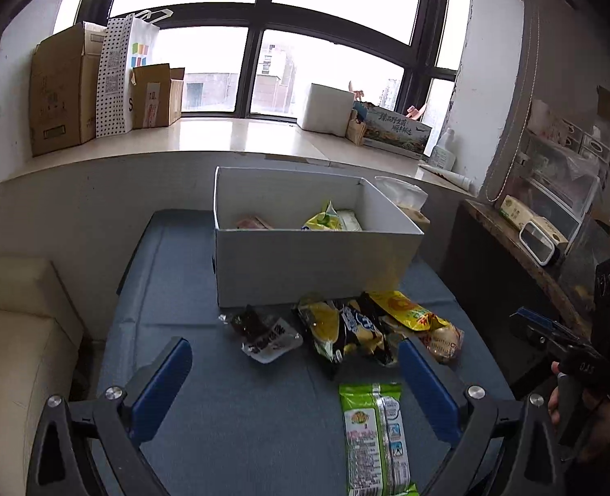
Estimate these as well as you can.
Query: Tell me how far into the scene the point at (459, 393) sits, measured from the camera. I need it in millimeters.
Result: 62 millimeters.
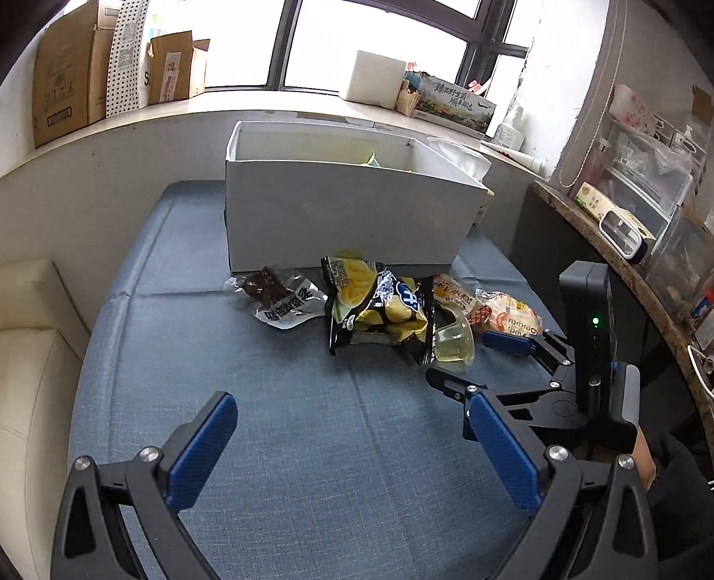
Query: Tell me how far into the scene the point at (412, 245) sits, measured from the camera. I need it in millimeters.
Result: 327 millimeters.
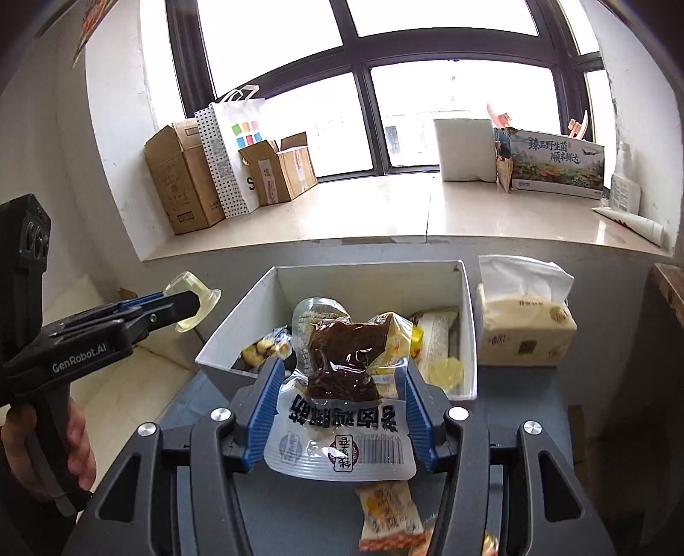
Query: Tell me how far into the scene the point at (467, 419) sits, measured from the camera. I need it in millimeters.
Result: 68 millimeters.
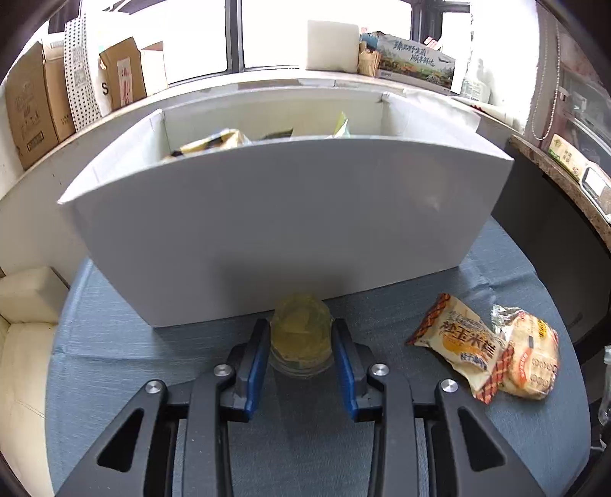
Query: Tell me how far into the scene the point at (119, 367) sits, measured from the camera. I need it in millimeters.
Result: 127 millimeters.
